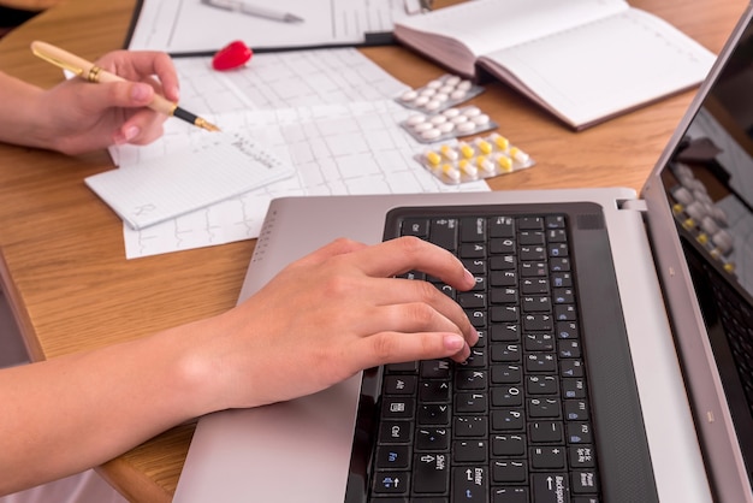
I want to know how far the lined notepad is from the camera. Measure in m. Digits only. 0.86
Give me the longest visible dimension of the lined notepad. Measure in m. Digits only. 0.12
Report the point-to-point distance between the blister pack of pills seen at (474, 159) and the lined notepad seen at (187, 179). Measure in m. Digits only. 0.19
